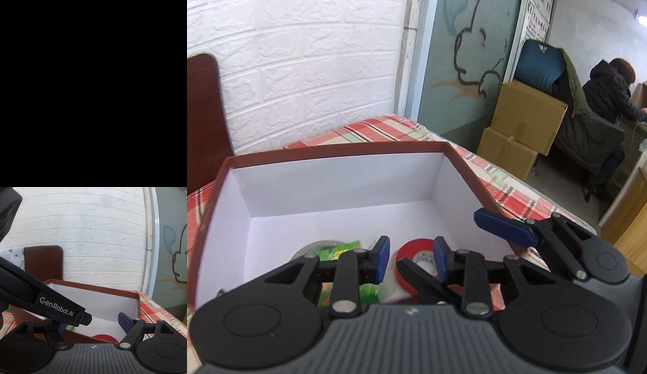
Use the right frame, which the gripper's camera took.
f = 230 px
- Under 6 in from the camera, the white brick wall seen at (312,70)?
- Nope
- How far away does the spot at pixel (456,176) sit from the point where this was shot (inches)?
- 10.6 in
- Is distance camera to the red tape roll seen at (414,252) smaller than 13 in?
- Yep
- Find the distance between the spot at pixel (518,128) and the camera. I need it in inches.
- 41.4 in
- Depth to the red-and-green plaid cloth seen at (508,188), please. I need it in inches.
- 15.4 in
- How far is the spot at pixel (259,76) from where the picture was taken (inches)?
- 11.8 in
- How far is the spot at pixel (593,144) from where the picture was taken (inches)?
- 41.9 in
